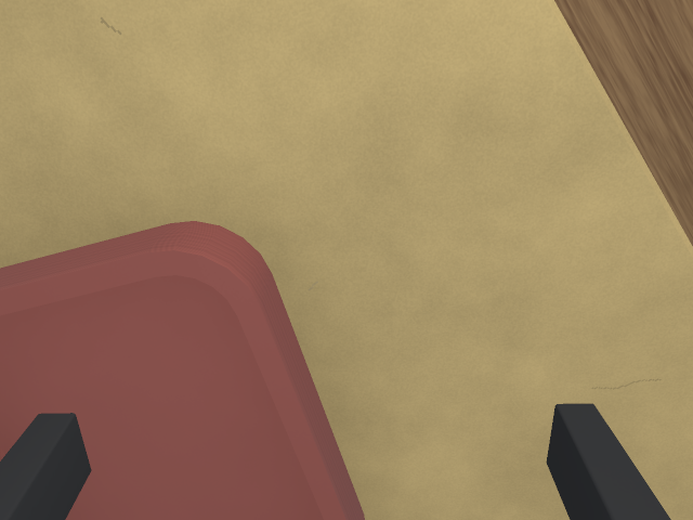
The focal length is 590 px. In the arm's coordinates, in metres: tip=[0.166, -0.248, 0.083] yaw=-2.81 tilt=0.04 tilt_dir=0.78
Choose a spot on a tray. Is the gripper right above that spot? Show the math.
Tray: pixel (171, 379)
Going straight down, the gripper lands at: (334, 286)
Error right in the image ≈ -0.060 m
Error up in the image ≈ -0.037 m
Image right, in the arm's axes = (cos(yaw), sin(yaw)) = (cos(-2.81), sin(-2.81)) = (-0.946, -0.326)
Image up, in the arm's axes = (-sin(yaw), cos(yaw)) = (0.326, -0.946)
Move = error right × image right + error up × image up = -0.060 × (-0.946, -0.326) + (-0.037) × (0.326, -0.946) = (0.045, 0.055) m
Target = tip + move = (0.166, -0.248) + (0.045, 0.055) = (0.211, -0.193) m
Distance to move = √(0.045² + 0.055²) = 0.071 m
Lined up (within 0.02 m)? 0.071 ≥ 0.02, so no
